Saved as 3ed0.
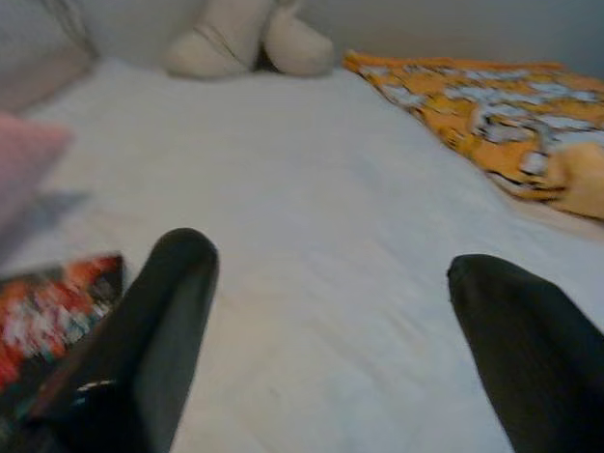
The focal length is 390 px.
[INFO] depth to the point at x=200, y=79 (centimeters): 103.6
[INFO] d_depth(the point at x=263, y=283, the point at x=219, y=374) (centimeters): 8.4
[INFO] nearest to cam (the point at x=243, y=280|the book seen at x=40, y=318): book seen at x=40, y=318
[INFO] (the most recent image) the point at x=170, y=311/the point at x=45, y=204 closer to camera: point at x=170, y=311
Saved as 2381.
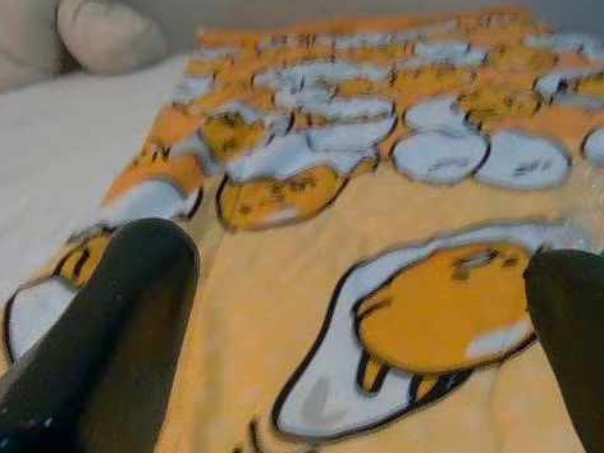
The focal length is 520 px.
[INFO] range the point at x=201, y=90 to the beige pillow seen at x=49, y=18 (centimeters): 45.4
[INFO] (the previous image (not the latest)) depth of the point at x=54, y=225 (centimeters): 44.9
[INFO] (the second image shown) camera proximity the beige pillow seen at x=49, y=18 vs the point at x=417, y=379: point at x=417, y=379
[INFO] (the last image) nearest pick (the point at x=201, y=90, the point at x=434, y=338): point at x=434, y=338
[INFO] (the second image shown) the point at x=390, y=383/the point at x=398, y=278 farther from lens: point at x=398, y=278
